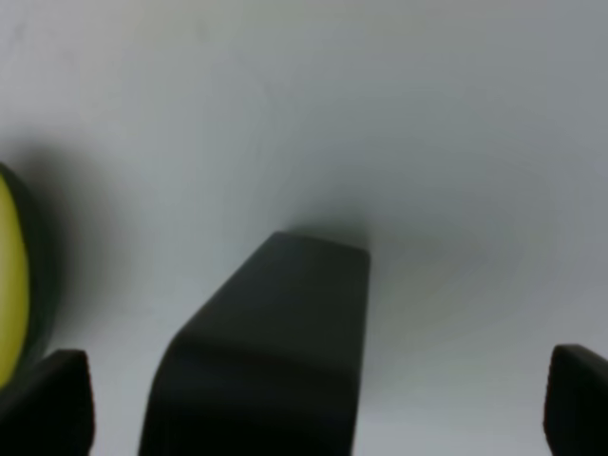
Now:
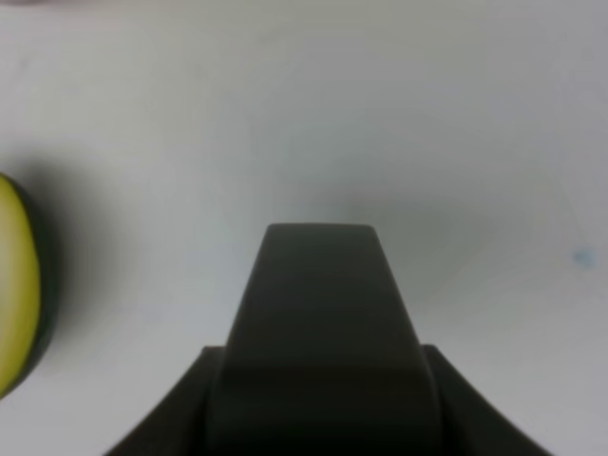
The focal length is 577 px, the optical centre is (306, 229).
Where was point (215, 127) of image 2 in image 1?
[230, 100]
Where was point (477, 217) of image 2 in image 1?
[543, 203]
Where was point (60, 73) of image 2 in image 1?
[55, 41]
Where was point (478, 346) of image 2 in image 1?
[542, 356]
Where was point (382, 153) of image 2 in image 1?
[427, 127]
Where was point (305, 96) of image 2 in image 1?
[335, 61]
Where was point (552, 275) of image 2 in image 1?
out of view
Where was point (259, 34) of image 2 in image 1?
out of view
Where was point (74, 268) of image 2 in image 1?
[76, 263]
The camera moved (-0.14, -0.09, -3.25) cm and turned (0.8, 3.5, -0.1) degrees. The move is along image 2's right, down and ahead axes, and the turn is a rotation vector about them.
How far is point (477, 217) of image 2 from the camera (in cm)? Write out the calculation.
Match in image 1: (543, 203)
Lens distortion: small
Without the rotation = (543, 203) rotated by (-0.8, -3.5, 0.1) degrees = (503, 212)
Parallax in x = 503 − 477 = 26 px
Pixels from centre = 503 − 306 = 197 px
Depth = (focal length × move right − pixels from centre × move ahead) ÷ parallax = (577 × (-0.14) − 197 × (-3.25)) ÷ 26 = (-80.78 − (-640.25)) ÷ 26 = 559.47 ÷ 26 = 21.5 cm
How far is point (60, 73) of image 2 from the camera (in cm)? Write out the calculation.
Match in image 1: (55, 41)
Lens distortion: small
Without the rotation = (55, 41) rotated by (-0.8, -3.5, 0.1) degrees = (13, 44)
Parallax in x = 13 − 60 = -47 px
Pixels from centre = 13 − 306 = -293 px
Depth = (focal length × move right − pixels from centre × move ahead) ÷ parallax = (577 × (-0.14) − (-293) × (-3.25)) ÷ (-47) = (-80.78 − 952.25) ÷ (-47) = -1033.03 ÷ (-47) = 22.0 cm
